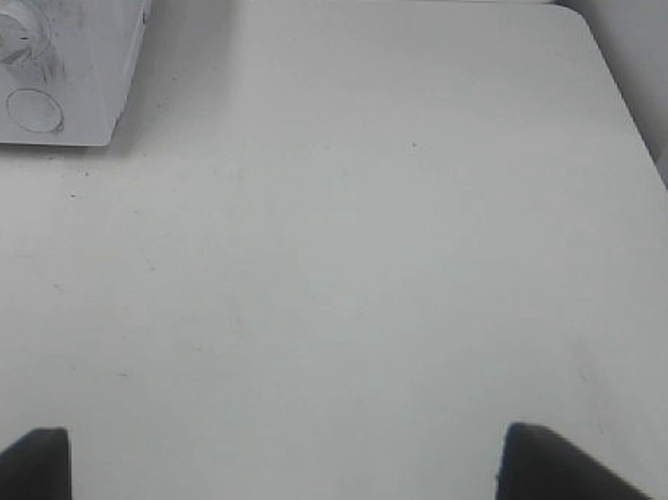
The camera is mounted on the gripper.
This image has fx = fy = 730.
Approaching the large white knob: gripper down or up in the image?
up
Which horizontal direction in the frame should the gripper slide to line up with the large white knob?
left
